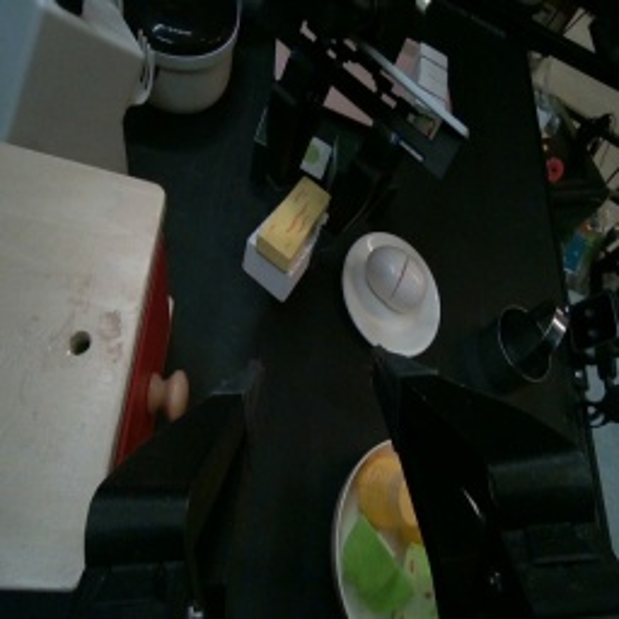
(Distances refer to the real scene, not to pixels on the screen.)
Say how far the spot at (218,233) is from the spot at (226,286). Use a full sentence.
The distance separating the spot at (218,233) and the spot at (226,286) is roughly 0.038 m.
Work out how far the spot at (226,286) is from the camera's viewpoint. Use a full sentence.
In camera coordinates, the spot at (226,286) has a depth of 0.307 m.
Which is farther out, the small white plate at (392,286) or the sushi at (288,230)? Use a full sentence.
Of the small white plate at (392,286) and the sushi at (288,230), the more distant from the viewpoint is the small white plate.
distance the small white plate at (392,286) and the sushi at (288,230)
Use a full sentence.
The distance separating the small white plate at (392,286) and the sushi at (288,230) is roughly 0.116 m.
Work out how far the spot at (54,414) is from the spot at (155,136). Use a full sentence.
The distance separating the spot at (54,414) and the spot at (155,136) is roughly 0.242 m.
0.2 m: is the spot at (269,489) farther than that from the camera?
yes
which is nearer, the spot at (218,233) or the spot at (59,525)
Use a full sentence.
Of the spot at (218,233) and the spot at (59,525), the lower depth value goes to the spot at (59,525).
